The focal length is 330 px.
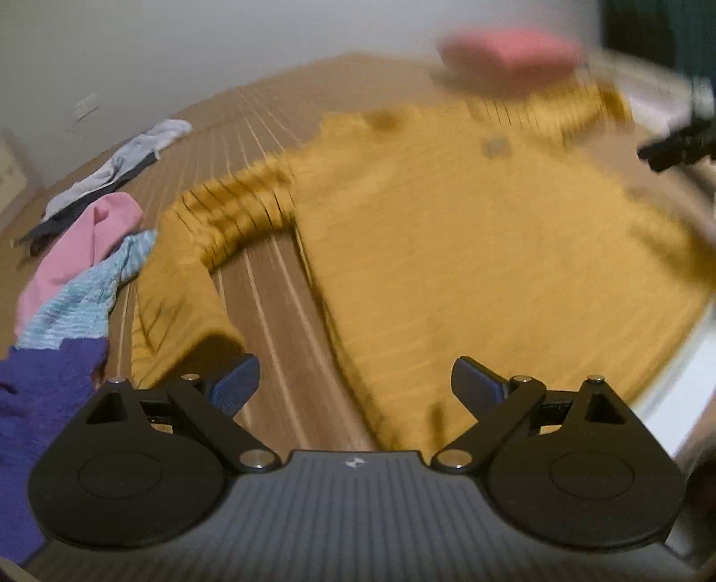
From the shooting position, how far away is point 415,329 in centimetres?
20.6

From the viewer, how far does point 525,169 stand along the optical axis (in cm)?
32.2

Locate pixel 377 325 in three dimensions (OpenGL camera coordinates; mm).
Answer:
(13, -25, -212)

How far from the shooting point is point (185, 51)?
1.20m

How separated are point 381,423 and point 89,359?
25.2cm

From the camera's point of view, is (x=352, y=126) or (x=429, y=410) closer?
(x=429, y=410)

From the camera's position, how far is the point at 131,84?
3.854 ft

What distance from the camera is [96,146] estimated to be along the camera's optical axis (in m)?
1.26

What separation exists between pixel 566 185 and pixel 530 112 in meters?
0.17

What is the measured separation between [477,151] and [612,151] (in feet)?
0.78

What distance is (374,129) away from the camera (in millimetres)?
398

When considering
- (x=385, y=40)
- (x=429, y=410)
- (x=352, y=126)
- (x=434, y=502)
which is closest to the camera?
(x=434, y=502)

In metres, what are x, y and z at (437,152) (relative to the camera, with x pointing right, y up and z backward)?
(0.092, 0.152, -0.356)

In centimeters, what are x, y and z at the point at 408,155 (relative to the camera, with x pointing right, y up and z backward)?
(5.8, 14.5, -35.5)

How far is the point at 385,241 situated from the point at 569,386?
0.17 metres

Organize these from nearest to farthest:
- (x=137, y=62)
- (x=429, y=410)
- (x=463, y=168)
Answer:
(x=429, y=410) → (x=463, y=168) → (x=137, y=62)

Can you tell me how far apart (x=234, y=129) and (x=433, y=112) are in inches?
18.10

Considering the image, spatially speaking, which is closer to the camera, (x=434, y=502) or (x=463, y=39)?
(x=434, y=502)

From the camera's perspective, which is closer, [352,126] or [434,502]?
[434,502]

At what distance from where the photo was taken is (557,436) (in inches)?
2.42

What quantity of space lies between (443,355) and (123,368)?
0.25 meters

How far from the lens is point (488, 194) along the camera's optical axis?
0.969ft

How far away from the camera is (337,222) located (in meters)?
0.29
